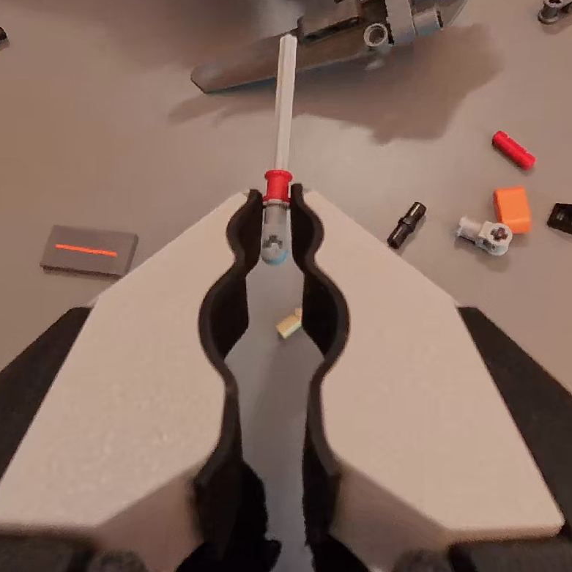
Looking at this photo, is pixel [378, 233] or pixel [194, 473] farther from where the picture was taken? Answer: pixel [378, 233]
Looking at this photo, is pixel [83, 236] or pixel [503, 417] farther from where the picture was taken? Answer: pixel [83, 236]
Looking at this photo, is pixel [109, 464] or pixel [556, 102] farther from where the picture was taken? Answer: pixel [556, 102]
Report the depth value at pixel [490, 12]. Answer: 0.215 m
